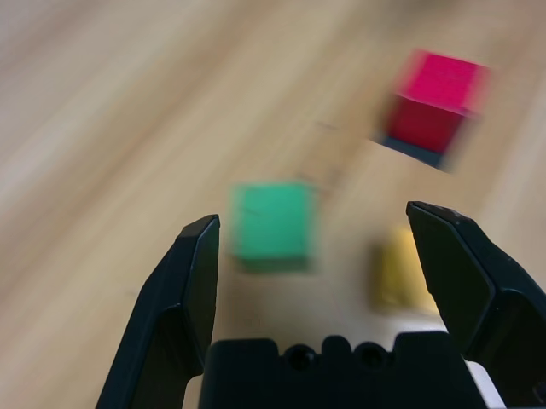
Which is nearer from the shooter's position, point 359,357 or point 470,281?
point 359,357

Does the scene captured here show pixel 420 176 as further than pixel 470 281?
Yes

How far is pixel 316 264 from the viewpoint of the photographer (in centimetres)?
19.8

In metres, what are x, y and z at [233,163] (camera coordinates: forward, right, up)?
(0.237, -0.028, 0.029)

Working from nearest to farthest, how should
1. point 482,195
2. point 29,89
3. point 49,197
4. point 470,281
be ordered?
point 470,281 → point 482,195 → point 49,197 → point 29,89

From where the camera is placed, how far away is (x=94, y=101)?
28.4cm

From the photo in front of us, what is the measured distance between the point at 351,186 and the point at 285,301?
8.4cm

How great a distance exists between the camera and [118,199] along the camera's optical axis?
0.238 metres

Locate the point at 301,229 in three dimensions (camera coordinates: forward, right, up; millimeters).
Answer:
(167, 14, -12)

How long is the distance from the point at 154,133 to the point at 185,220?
8.2 centimetres

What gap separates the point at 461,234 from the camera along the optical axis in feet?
0.295

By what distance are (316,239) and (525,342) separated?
0.449 feet

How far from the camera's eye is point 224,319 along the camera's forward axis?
191mm

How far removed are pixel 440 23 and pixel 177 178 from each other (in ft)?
0.779

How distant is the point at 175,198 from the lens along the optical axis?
0.759 ft

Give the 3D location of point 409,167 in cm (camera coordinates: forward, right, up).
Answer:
(21.7, 8.7, 2.4)

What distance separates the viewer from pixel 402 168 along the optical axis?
0.217 meters

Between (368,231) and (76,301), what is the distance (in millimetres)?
186

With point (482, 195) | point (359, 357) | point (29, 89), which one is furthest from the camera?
point (29, 89)

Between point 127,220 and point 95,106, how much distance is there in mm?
118

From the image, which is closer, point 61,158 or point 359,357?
point 359,357

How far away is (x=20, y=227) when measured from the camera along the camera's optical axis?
0.239 m

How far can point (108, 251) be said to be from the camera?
0.221m
